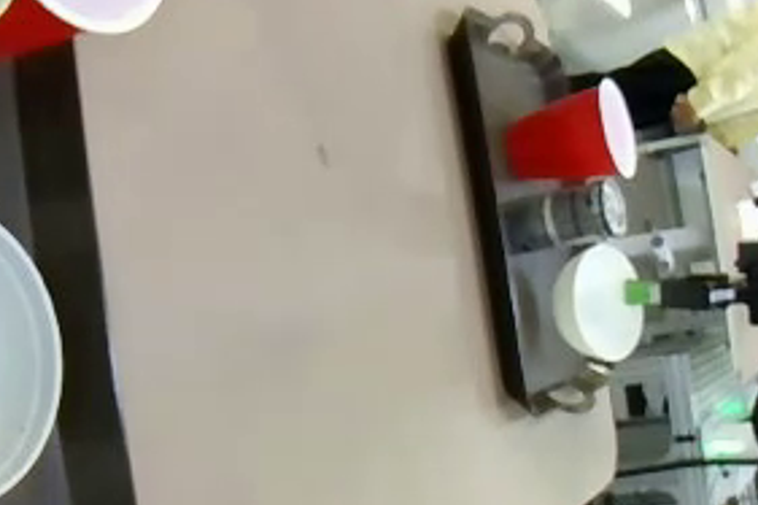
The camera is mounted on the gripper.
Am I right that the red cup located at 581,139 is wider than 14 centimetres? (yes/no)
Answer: No
